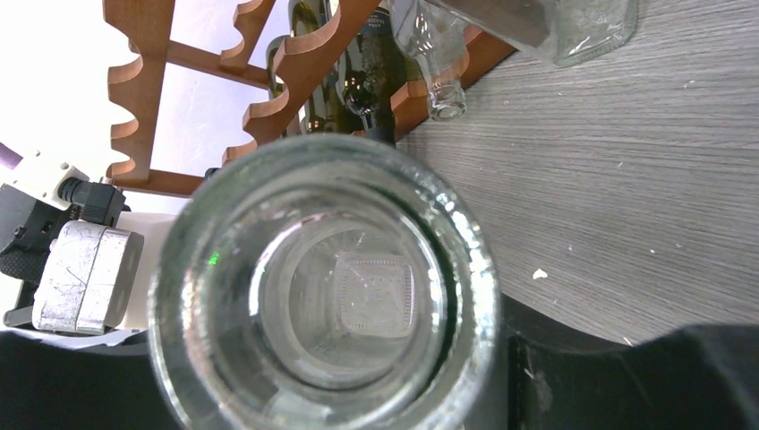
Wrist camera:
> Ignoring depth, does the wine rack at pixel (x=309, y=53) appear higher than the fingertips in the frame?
yes
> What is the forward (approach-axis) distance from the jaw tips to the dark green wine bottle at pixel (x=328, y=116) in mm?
297
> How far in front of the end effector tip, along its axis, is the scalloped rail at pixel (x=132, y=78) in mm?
188
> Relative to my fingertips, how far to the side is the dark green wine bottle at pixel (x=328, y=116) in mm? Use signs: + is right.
-50
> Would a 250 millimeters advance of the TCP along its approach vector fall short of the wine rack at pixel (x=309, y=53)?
no
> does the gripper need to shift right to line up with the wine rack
no
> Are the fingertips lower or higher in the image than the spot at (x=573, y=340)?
higher
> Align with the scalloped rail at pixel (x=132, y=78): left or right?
left
